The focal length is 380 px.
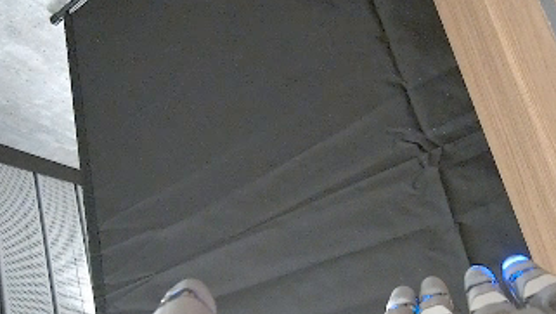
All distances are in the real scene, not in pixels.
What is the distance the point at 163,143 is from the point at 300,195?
369 millimetres

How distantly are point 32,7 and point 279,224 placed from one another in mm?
963

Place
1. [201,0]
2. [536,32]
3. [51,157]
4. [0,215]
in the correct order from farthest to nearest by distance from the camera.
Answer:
1. [51,157]
2. [0,215]
3. [201,0]
4. [536,32]

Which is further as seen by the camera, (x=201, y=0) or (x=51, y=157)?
(x=51, y=157)

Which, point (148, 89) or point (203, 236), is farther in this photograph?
point (148, 89)

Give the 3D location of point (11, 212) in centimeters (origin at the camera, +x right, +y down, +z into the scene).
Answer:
(-102.9, 21.6, 162.6)

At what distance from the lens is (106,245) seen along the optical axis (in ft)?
3.016

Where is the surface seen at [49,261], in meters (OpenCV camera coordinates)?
(-0.937, 0.409, 1.670)

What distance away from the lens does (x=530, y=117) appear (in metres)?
0.335

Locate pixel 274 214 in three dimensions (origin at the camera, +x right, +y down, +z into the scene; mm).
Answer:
(-4, 103, 732)

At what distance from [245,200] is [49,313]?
1.258 m

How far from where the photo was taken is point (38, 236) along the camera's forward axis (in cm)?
168.3

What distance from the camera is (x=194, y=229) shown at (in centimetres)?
81.3

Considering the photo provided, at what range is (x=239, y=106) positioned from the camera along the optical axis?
2.741 feet

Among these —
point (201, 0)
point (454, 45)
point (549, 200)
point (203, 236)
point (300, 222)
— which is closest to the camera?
point (549, 200)

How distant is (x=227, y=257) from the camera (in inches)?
29.83

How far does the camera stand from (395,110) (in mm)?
659

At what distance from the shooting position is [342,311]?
0.621m

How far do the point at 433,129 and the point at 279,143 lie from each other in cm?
28.9

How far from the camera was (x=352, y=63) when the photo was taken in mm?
724

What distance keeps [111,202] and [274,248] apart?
0.447m

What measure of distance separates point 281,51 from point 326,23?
101mm

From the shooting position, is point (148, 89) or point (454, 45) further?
point (148, 89)
